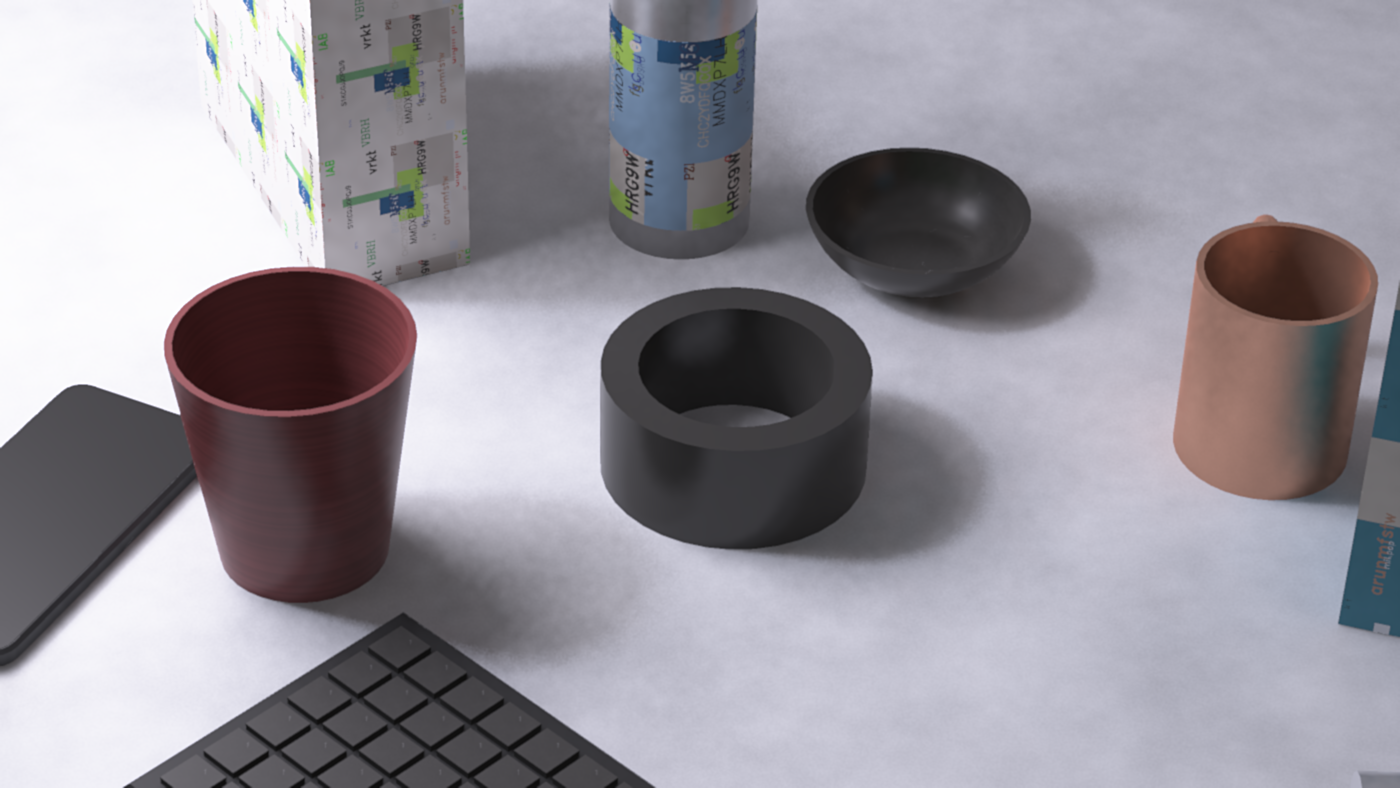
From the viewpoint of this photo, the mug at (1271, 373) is 127cm away.
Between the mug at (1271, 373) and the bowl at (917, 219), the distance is 23cm.
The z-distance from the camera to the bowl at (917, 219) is 145cm.
